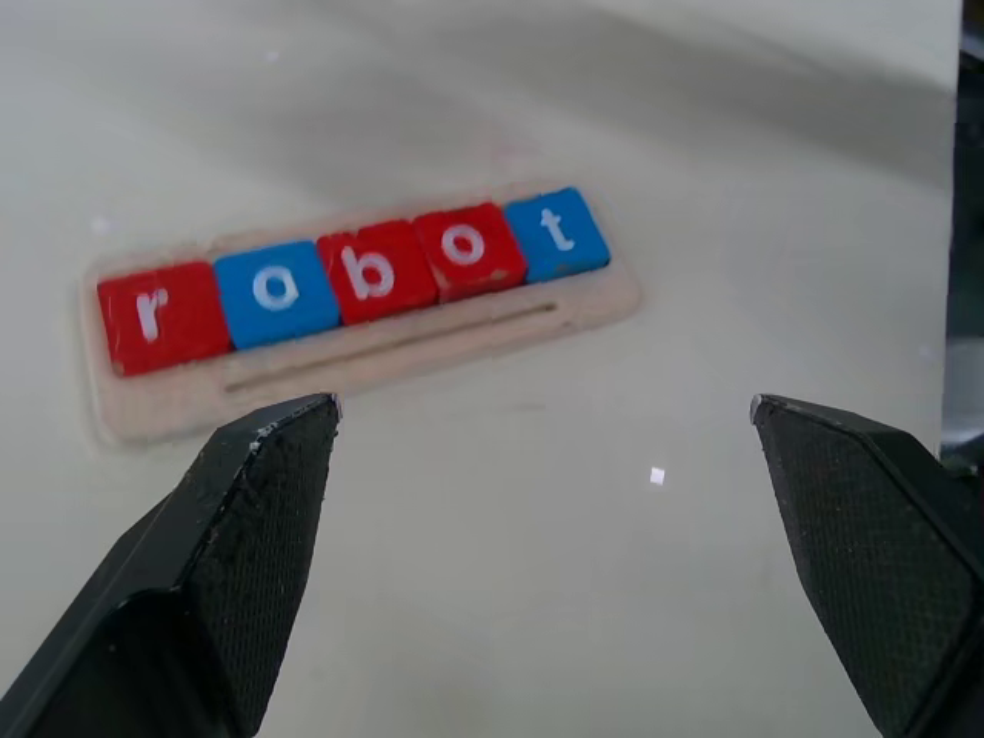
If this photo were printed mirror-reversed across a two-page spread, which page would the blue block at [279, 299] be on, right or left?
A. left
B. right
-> B. right
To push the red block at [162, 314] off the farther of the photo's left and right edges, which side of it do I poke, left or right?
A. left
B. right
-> A. left
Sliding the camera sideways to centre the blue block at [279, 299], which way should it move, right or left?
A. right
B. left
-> B. left
